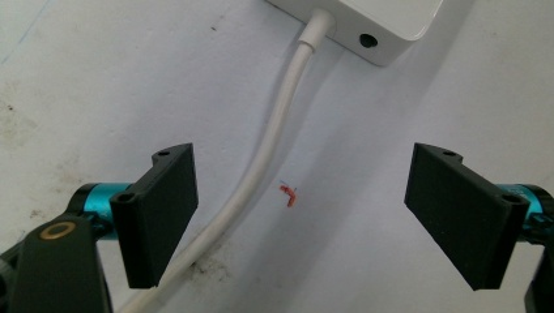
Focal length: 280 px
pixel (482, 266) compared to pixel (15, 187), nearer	Pixel (482, 266).
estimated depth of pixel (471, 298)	5.8 inches.
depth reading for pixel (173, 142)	5.5 inches.
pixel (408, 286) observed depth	5.7 inches.
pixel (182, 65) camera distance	5.6 inches.
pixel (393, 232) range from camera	5.8 inches.
